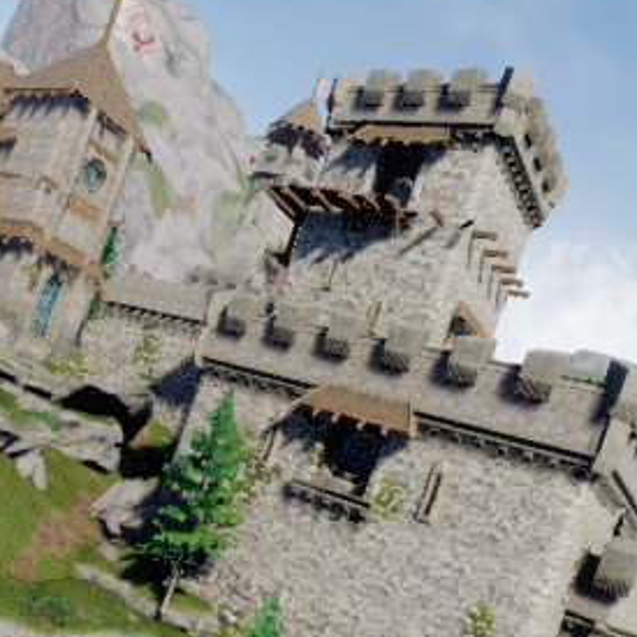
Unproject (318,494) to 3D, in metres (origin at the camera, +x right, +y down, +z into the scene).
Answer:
(0.00, 8.02, 32.97)

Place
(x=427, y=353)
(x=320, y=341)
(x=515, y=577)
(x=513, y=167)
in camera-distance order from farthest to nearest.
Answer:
(x=513, y=167), (x=320, y=341), (x=427, y=353), (x=515, y=577)

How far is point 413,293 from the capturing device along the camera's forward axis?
41.3 meters

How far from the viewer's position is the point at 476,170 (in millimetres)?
42347

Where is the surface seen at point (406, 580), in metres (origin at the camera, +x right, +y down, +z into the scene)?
(3.75, 11.05, 30.28)

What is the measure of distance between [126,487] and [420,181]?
22920 mm

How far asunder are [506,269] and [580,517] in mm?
19332

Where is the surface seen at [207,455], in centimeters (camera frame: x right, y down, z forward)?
(-498, 613, 3239)

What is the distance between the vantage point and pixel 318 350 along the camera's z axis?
3578cm

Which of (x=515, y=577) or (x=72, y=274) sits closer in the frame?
(x=515, y=577)

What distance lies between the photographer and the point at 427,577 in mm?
29962

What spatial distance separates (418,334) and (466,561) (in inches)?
389

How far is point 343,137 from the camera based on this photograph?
46.9m

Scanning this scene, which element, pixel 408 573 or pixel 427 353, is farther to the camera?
pixel 427 353

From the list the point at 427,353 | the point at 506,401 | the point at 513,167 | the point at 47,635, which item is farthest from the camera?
the point at 513,167

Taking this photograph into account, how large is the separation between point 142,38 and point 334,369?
30.4 m

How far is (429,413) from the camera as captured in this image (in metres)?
32.2

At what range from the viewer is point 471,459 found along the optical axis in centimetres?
3109

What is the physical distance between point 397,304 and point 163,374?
76.3ft

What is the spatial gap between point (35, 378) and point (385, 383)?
21.7 m

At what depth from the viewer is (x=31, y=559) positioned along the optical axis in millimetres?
31086

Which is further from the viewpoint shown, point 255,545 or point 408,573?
point 255,545

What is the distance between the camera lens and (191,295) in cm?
5820
